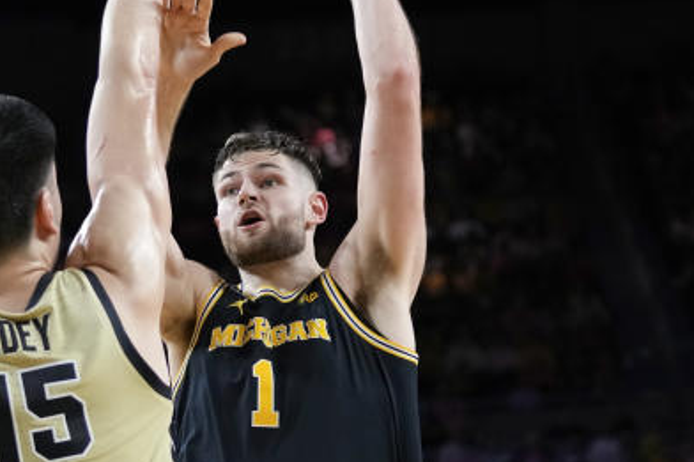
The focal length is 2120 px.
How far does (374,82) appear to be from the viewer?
18.6 ft

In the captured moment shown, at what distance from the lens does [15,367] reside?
12.6 feet

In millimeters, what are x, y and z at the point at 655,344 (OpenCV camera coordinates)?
(3594, 1323, 25017)

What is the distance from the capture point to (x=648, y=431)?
22.6 m

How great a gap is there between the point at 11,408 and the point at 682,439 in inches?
739

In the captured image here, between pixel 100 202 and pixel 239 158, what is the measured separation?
1.70 meters

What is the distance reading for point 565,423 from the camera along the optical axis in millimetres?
23468

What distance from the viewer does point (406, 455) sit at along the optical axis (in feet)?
18.5

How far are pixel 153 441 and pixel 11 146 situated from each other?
61 cm

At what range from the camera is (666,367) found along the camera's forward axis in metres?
24.4

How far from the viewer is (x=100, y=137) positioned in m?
4.20

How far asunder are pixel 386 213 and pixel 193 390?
2.32 ft

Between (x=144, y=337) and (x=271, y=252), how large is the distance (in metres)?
1.81

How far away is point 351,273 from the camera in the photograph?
5820 millimetres

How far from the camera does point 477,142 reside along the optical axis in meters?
28.0

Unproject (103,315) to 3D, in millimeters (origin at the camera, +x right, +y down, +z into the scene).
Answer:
(-454, 159, 3934)

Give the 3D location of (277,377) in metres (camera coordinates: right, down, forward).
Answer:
(-0.18, 0.39, 5.59)
